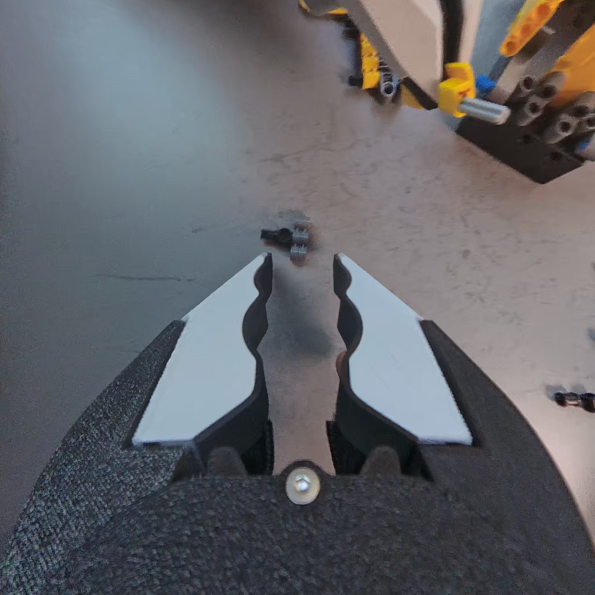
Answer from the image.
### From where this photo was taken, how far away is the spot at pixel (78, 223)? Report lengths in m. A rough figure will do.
Around 0.16 m

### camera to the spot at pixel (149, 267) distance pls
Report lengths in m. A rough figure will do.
Around 0.16 m

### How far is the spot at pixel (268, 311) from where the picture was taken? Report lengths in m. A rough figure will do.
Around 0.16 m

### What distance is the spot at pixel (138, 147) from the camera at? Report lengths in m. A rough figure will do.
Around 0.16 m

